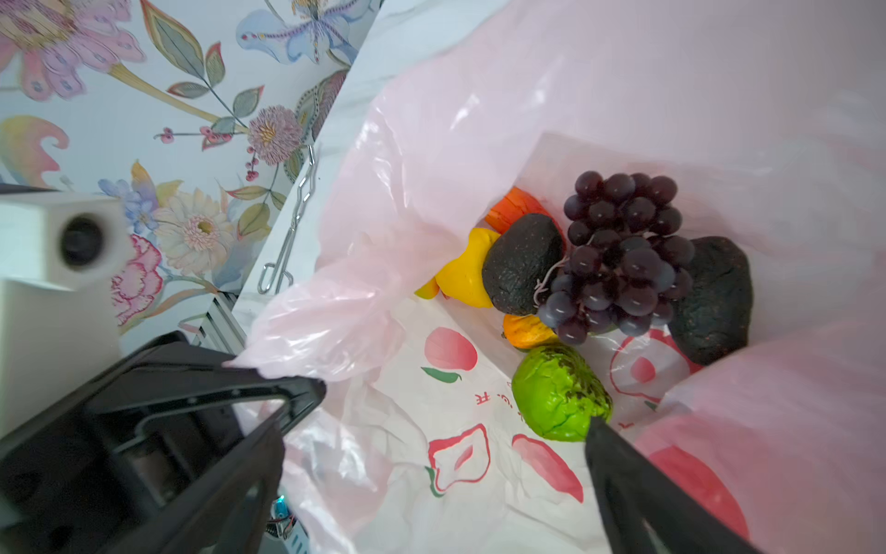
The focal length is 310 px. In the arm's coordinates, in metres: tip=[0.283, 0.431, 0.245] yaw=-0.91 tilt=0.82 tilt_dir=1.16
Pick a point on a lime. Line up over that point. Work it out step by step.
Lime: pixel (559, 393)
Where the gripper would land: (533, 384)
Offset right in the picture ≈ 0.018 m
Offset up in the picture ≈ -0.004 m
Picture right, in the arm's axes = (cos(yaw), sin(yaw)) = (cos(-0.91), sin(-0.91)) = (0.614, -0.790)
Picture up, in the arm's axes = (-sin(yaw), cos(yaw)) = (0.790, 0.614)
Move = offset right · picture right + offset up · picture up = 0.018 · (0.614, -0.790) + (-0.004) · (0.790, 0.614) = (0.008, -0.017) m
New position = tip + move = (0.283, 0.431) + (0.008, -0.017) = (0.291, 0.414) m
Distance to move = √(0.008² + (-0.017)²) = 0.019 m
Lined up before the move (within 0.02 m)? 0.019 < 0.02, so yes
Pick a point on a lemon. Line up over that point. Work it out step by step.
Lemon: pixel (465, 276)
Where the gripper would land: (533, 384)
Offset right in the picture ≈ -0.052 m
Offset up in the picture ≈ 0.083 m
Picture right, in the arm's axes = (cos(yaw), sin(yaw)) = (cos(-0.91), sin(-0.91)) = (0.614, -0.790)
Picture up, in the arm's axes = (-sin(yaw), cos(yaw)) = (0.790, 0.614)
Move = offset right · picture right + offset up · picture up = -0.052 · (0.614, -0.790) + 0.083 · (0.790, 0.614) = (0.034, 0.092) m
New position = tip + move = (0.283, 0.431) + (0.034, 0.092) = (0.317, 0.523) m
Distance to move = √(0.034² + 0.092²) = 0.098 m
Lined up before the move (within 0.02 m)? 0.098 ≥ 0.02, so no
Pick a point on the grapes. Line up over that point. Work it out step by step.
Grapes: pixel (619, 254)
Where the gripper would land: (533, 384)
Offset right in the picture ≈ 0.064 m
Offset up in the picture ≈ 0.079 m
Picture right, in the arm's axes = (cos(yaw), sin(yaw)) = (cos(-0.91), sin(-0.91)) = (0.614, -0.790)
Picture up, in the arm's axes = (-sin(yaw), cos(yaw)) = (0.790, 0.614)
Move = offset right · picture right + offset up · picture up = 0.064 · (0.614, -0.790) + 0.079 · (0.790, 0.614) = (0.102, -0.002) m
New position = tip + move = (0.283, 0.431) + (0.102, -0.002) = (0.385, 0.429) m
Distance to move = √(0.102² + (-0.002)²) = 0.102 m
Lined up before the move (within 0.02 m)? 0.102 ≥ 0.02, so no
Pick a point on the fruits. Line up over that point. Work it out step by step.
Fruits: pixel (599, 287)
Where the gripper would land: (533, 384)
Offset right in the picture ≈ 0.052 m
Offset up in the picture ≈ 0.060 m
Picture right, in the arm's axes = (cos(yaw), sin(yaw)) = (cos(-0.91), sin(-0.91)) = (0.614, -0.790)
Picture up, in the arm's axes = (-sin(yaw), cos(yaw)) = (0.790, 0.614)
Move = offset right · picture right + offset up · picture up = 0.052 · (0.614, -0.790) + 0.060 · (0.790, 0.614) = (0.079, -0.004) m
New position = tip + move = (0.283, 0.431) + (0.079, -0.004) = (0.362, 0.427) m
Distance to move = √(0.079² + (-0.004)²) = 0.079 m
Lined up before the move (within 0.02 m)? 0.079 ≥ 0.02, so no
